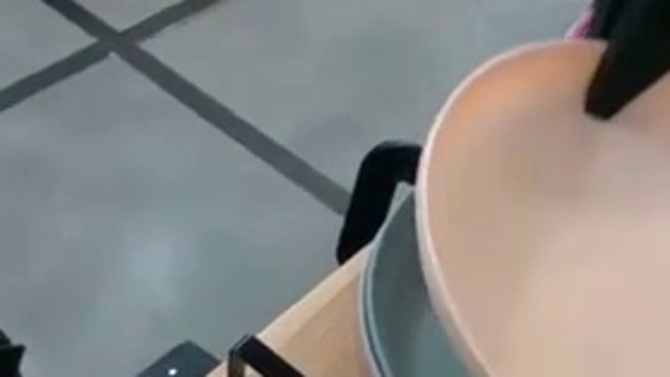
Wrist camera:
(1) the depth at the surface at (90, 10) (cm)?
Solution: Around 223.9 centimetres.
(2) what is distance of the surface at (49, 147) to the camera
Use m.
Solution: Around 1.815 metres.
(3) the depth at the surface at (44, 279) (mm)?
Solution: Around 1532 millimetres.
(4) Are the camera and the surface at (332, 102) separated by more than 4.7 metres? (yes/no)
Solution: No.
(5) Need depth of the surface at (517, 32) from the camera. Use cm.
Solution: Around 247.3 centimetres.
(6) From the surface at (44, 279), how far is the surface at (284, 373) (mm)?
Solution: Around 1373 millimetres.
